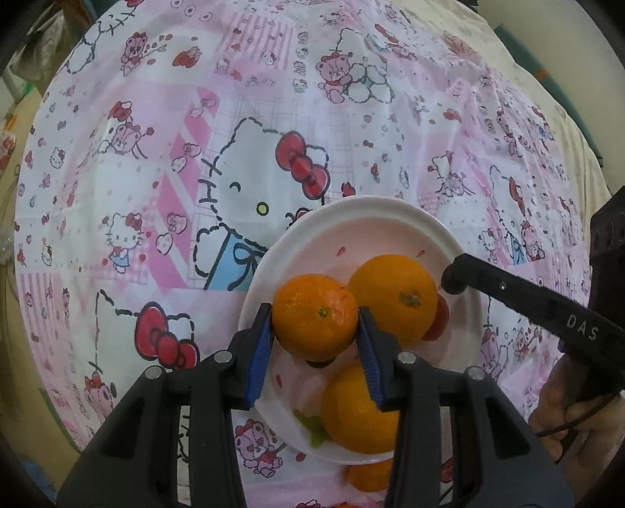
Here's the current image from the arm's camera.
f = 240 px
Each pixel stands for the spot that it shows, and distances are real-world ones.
distance from pixel (426, 120) to pixel (422, 379) is roughly 28.9 centimetres
From the viewpoint of this photo, pixel (234, 428) is 11.5 centimetres away.
The distance from pixel (130, 290) to pixel (270, 406) is 10.5 centimetres.
Pixel (422, 379) sits 6.4 centimetres from the camera.
From the camera's viewpoint, the closer of pixel (377, 135) and pixel (270, 406) is pixel (270, 406).
Out of pixel (130, 290) and pixel (426, 120), the one further from the camera is pixel (426, 120).
The direct distance between pixel (234, 428) and pixel (377, 135) works out to 25.1 centimetres.
